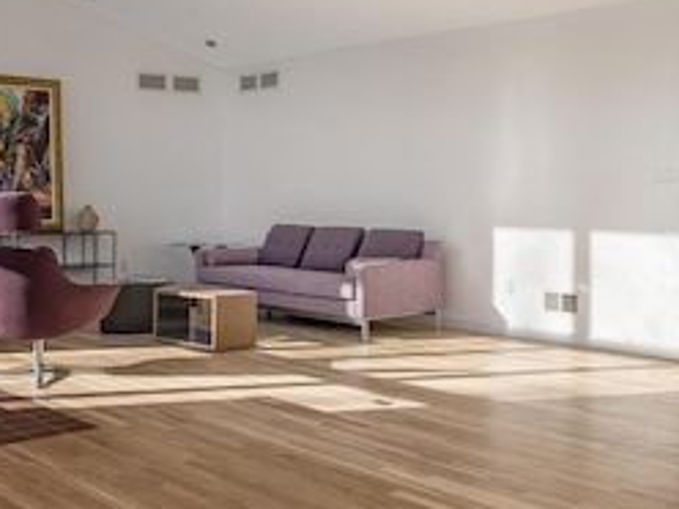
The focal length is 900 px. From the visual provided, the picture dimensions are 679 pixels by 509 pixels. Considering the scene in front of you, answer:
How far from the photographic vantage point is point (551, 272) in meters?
7.24

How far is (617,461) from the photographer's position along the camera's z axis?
395 cm

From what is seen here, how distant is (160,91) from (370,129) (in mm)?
2702

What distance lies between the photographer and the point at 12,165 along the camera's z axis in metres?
9.10

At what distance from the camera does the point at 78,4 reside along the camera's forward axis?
951cm

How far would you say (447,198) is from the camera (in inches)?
319

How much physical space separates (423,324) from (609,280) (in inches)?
79.8

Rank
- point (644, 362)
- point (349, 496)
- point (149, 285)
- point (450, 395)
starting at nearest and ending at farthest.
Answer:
point (349, 496) → point (450, 395) → point (644, 362) → point (149, 285)

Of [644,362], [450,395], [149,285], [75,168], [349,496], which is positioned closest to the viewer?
[349,496]

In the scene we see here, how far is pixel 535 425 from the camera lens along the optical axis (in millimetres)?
4617

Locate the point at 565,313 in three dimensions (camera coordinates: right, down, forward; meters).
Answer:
(1.84, 0.47, 7.19)

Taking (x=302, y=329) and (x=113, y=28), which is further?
(x=113, y=28)

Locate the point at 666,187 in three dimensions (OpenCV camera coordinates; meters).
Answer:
(2.39, -0.49, 6.37)

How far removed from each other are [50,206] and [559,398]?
5.90 m

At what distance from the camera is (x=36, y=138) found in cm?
925

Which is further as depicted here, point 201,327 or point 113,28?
point 113,28

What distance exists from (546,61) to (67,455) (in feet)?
15.8

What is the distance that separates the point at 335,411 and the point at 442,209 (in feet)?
11.7

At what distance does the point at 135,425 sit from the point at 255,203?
557 centimetres

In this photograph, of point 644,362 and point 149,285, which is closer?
point 644,362

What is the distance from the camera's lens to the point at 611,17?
21.9 feet

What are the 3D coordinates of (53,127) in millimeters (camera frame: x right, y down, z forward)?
(-2835, -1296, 9315)

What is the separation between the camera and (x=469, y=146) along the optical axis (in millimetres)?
7852
